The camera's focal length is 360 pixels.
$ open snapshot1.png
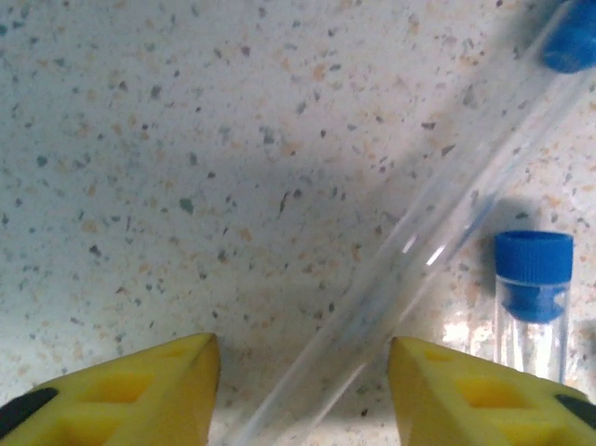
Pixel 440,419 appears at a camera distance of 0.061 m.
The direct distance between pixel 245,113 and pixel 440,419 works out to 0.076 m.
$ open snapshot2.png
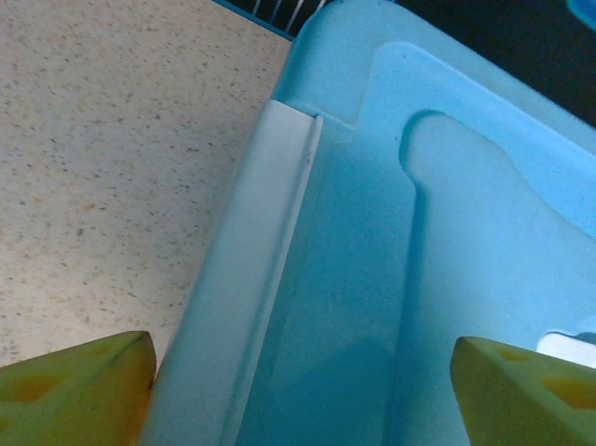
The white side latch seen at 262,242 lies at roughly 0.088 m from the camera.
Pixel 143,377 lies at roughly 0.087 m from the camera.
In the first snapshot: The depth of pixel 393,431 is 0.100 m.
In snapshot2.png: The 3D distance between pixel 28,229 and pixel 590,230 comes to 0.300 m.
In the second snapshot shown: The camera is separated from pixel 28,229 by 0.225 m.
